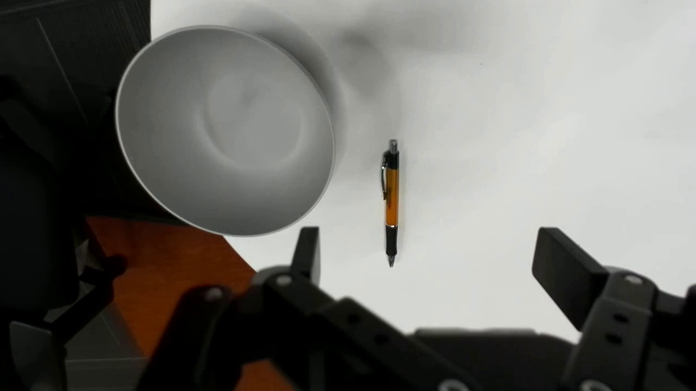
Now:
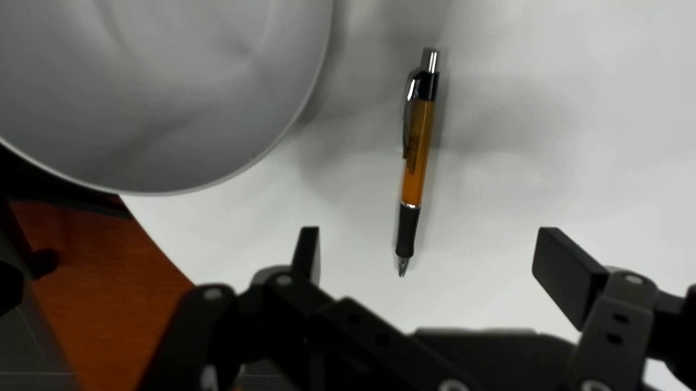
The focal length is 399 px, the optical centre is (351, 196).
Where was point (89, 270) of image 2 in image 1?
[152, 270]
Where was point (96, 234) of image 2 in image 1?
[156, 239]
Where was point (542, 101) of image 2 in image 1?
[462, 162]
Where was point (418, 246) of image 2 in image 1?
[400, 248]
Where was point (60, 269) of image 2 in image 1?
[128, 270]
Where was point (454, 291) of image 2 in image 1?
[426, 275]
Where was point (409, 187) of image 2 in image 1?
[389, 215]
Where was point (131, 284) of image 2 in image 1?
[188, 280]
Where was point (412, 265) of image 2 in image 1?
[397, 260]
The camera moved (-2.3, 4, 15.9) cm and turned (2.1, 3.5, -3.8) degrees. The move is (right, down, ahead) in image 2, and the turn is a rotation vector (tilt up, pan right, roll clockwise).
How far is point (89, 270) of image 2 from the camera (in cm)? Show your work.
In image 1: (152, 270)
Lens distortion: small
Without the rotation = (152, 270) rotated by (-2.1, -3.5, 3.8) degrees = (114, 273)
Parallax in x = 114 - 89 = 25 px
Pixels from centre = 114 - 351 = -237 px
Depth = (focal length · move right - pixels from centre · move ahead) / parallax = (399 · (-2.3) - (-237) · 15.9) / 25 = (-917.7 - (-3768.3)) / 25 = 2850.6 / 25 = 114.0 cm
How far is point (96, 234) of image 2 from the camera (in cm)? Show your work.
In image 1: (156, 239)
Lens distortion: small
Without the rotation = (156, 239) rotated by (-2.1, -3.5, 3.8) degrees = (121, 241)
Parallax in x = 121 - 96 = 25 px
Pixels from centre = 121 - 351 = -230 px
Depth = (focal length · move right - pixels from centre · move ahead) / parallax = (399 · (-2.3) - (-230) · 15.9) / 25 = (-917.7 - (-3657)) / 25 = 2739.3 / 25 = 109.6 cm
